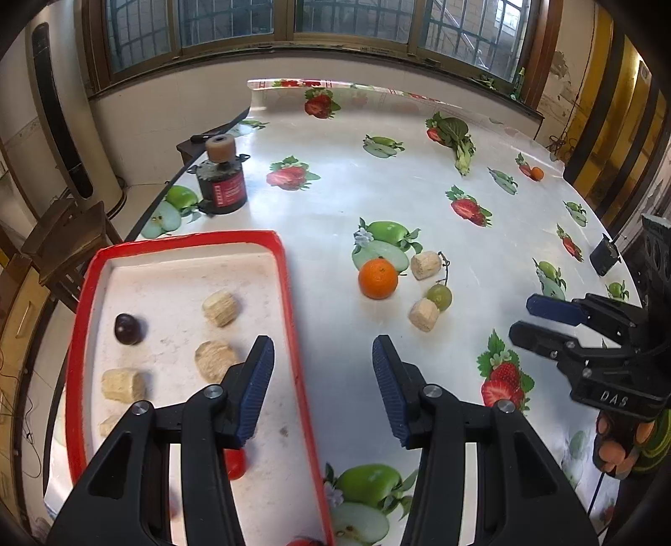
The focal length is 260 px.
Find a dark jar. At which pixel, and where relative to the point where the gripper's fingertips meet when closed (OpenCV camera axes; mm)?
(222,185), offset (-112, -136, 133)

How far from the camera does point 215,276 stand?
0.23m

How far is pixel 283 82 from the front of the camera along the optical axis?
1.245 feet

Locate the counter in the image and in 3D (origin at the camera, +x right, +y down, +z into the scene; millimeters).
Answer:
(399,189), at (109, -123, 345)

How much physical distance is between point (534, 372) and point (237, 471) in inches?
11.50

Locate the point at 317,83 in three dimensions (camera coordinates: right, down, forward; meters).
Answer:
(-0.009, -0.356, 0.384)

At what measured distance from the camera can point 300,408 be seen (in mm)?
165

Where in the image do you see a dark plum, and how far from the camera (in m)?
(127, 329), 0.168 m

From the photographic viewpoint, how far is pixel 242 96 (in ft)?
3.51

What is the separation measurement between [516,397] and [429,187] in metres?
0.31

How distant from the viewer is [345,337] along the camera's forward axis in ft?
0.71

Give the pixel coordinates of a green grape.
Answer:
(439, 296)

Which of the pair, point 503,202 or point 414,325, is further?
point 503,202

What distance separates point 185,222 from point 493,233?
1.361 feet

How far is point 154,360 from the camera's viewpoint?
7.01 inches

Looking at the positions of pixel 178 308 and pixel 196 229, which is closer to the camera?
pixel 178 308

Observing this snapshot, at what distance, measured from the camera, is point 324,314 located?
228 mm

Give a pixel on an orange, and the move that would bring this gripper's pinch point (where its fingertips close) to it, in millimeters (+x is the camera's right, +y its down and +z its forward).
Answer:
[378, 278], offset (48, -32, 92)

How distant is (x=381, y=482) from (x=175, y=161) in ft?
6.20

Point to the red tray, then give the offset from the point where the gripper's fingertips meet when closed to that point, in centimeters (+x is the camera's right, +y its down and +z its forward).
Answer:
(284, 294), offset (-3.1, -1.9, 7.9)

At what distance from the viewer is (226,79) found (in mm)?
984

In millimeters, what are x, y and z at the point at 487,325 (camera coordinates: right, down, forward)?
(172, 52, 226)

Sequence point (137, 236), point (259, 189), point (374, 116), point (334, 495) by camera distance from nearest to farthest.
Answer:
1. point (334, 495)
2. point (137, 236)
3. point (259, 189)
4. point (374, 116)
